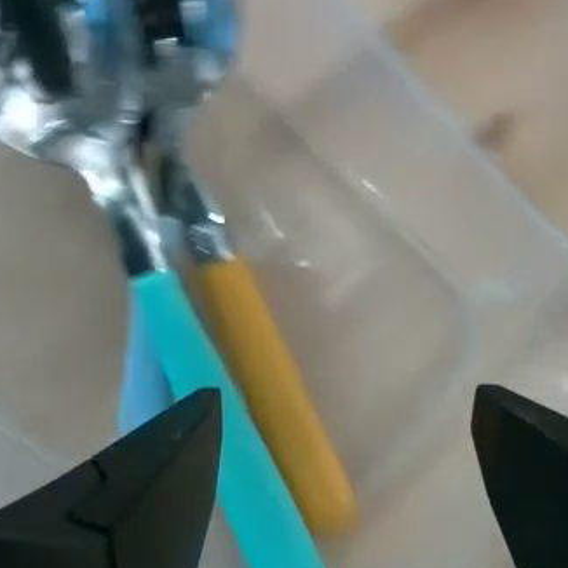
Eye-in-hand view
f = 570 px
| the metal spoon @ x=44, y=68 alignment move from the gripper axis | left by 6.6cm; up by 6.3cm |
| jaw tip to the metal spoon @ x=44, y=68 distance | 9.8cm |
